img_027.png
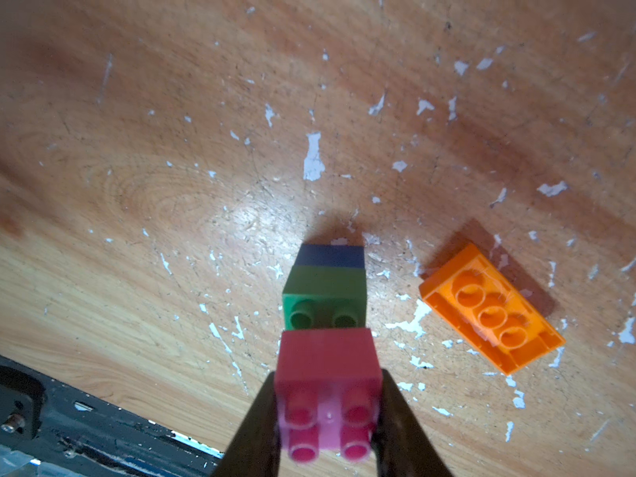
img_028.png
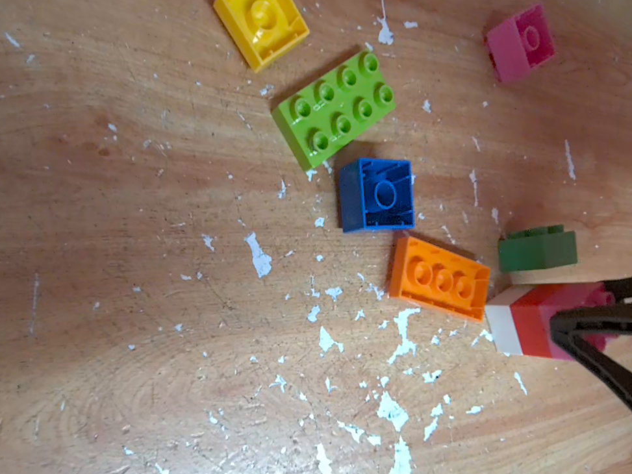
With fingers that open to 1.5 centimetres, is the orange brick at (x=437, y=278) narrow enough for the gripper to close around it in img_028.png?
No.
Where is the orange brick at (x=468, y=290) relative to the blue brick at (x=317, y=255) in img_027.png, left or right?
Right.
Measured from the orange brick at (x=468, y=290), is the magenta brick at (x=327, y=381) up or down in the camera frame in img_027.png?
Down.
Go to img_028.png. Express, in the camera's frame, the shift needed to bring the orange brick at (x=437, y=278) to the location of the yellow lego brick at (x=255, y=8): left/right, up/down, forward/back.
9.6 centimetres to the left, 11.0 centimetres up, 4.8 centimetres back.
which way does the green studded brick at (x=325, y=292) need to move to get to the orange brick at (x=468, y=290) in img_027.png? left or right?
Right.
